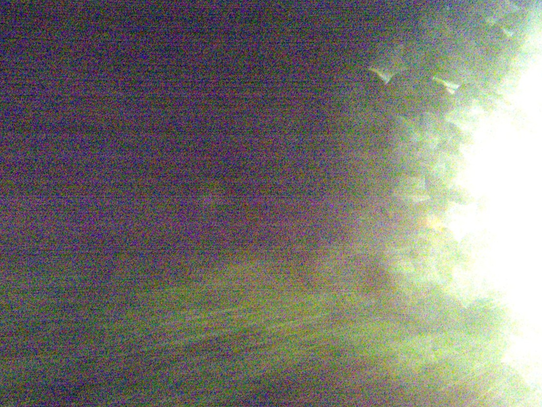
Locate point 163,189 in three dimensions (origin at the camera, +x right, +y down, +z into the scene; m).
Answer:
(-1.24, -0.16, 5.28)

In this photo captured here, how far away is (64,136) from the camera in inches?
190

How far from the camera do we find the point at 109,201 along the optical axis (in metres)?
4.49

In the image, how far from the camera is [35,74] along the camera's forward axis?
209 inches

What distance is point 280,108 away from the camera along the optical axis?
26.1ft

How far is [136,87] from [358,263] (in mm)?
3864

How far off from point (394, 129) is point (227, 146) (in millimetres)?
4557

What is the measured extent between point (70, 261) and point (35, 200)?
0.66 m

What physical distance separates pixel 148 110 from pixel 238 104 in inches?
70.9

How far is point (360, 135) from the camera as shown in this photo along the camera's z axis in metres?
9.57

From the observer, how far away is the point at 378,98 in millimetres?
9874

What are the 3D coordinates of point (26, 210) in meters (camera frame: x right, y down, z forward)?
(-2.09, 0.06, 3.84)

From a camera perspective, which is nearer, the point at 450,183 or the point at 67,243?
the point at 67,243

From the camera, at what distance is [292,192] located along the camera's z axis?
6.75 metres

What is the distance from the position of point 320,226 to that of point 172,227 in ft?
7.92

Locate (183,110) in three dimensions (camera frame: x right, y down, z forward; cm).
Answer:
(-133, -136, 694)

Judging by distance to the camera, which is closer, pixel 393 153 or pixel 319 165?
pixel 319 165

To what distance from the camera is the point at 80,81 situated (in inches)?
217

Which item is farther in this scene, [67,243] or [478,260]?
[478,260]

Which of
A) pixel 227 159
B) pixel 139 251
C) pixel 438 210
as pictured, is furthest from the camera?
pixel 438 210

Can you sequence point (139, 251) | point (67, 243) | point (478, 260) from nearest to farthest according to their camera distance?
1. point (67, 243)
2. point (139, 251)
3. point (478, 260)

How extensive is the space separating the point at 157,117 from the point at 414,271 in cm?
432

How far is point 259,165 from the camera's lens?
6.80 meters
